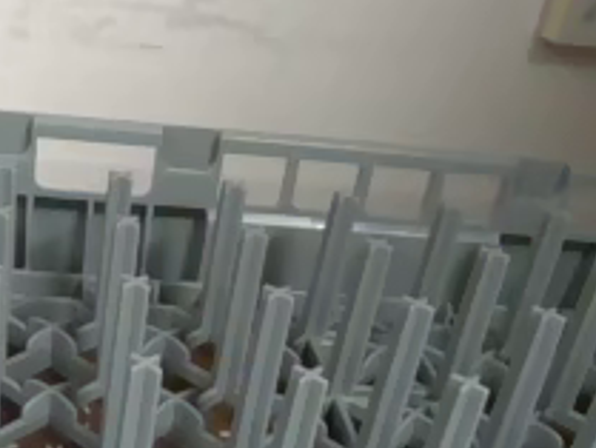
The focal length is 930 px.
Prompt: Who's farther from the camera here, the surface at x=312, y=84 or the surface at x=44, y=312? Tell me briefly.
Response: The surface at x=312, y=84 sits farther back.

Prompt: Who's farther from the camera here, the surface at x=429, y=275 or the surface at x=355, y=15? Tell me briefly.
Response: The surface at x=355, y=15 sits farther back.

Prompt: Who's farther from the camera here, the surface at x=429, y=395 or the surface at x=106, y=78? Tell me briefly.
Response: The surface at x=106, y=78 sits farther back.

Prompt: Tell me the distance between the camera and the surface at x=312, y=58. (Unit: millimeters) Tell me briefly.
Response: Depth: 619 mm.

Prompt: Could you tell me how far apart the surface at x=312, y=58 and the surface at x=106, y=78 really are in millimeters? Tell me briefly.
Response: I get 132 mm.

